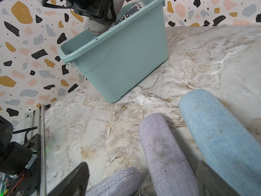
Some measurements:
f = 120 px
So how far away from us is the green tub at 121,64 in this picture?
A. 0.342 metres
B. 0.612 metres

A

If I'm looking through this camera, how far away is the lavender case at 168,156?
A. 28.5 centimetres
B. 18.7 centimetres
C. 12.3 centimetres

B

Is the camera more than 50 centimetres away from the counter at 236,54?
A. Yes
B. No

B

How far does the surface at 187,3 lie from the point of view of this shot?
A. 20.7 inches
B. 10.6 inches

A

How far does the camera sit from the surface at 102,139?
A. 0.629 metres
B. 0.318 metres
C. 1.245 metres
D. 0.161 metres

B

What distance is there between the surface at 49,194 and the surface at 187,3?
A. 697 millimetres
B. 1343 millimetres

A

